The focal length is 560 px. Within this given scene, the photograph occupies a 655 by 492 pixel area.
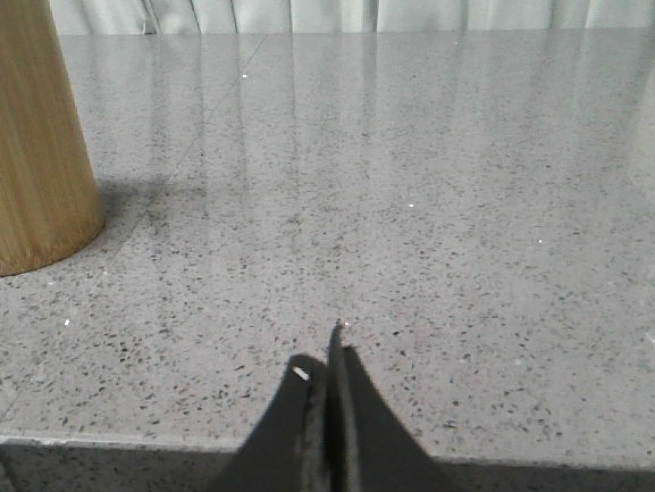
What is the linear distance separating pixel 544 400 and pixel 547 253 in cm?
9.7

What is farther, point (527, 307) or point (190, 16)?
point (190, 16)

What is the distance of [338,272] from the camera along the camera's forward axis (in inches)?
10.23

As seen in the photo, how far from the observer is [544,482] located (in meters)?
0.174

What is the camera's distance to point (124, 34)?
0.730 metres

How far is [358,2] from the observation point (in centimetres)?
69.9

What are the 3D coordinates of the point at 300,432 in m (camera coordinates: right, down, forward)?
(-0.004, 0.028, 0.083)

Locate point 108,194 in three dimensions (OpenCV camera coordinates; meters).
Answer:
(-0.131, -0.030, 0.332)

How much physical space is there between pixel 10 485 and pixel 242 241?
142 mm

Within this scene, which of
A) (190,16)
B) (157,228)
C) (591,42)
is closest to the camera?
(157,228)

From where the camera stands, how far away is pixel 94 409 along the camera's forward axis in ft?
0.627

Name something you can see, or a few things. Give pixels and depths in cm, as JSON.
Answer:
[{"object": "bamboo holder", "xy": [14, 130], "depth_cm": 23.2}]

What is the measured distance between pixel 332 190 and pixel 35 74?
0.541 ft

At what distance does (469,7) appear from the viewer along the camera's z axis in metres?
0.696

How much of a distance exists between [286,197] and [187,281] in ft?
0.308

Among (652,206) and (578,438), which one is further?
(652,206)

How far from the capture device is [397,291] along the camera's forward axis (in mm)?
246

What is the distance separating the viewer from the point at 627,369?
204 millimetres
